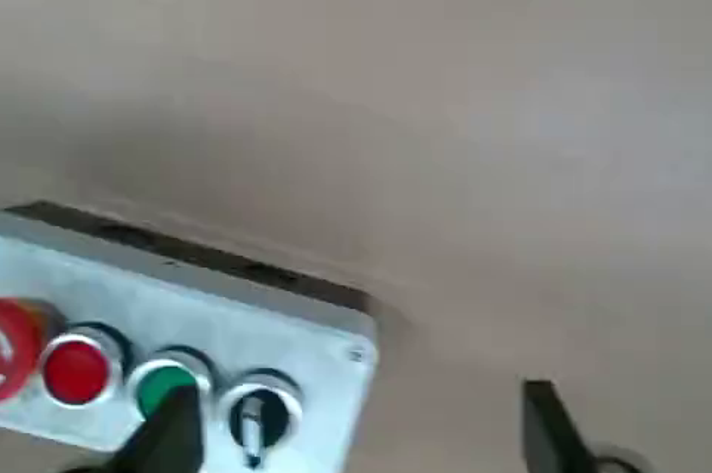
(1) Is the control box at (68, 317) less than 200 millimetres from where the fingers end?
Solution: Yes.
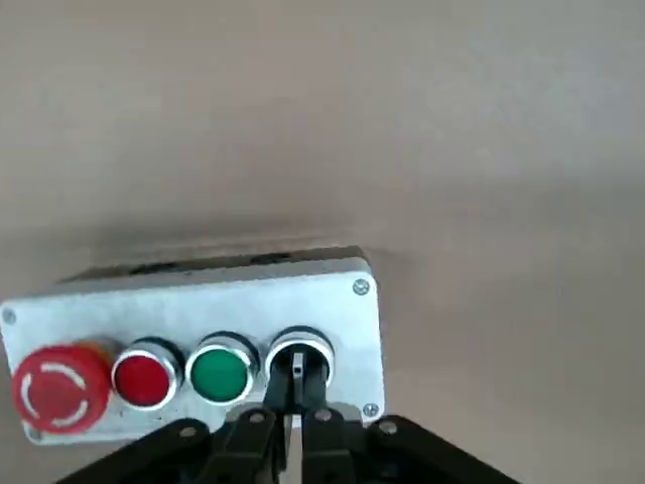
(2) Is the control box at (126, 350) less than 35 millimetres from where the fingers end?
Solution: No.
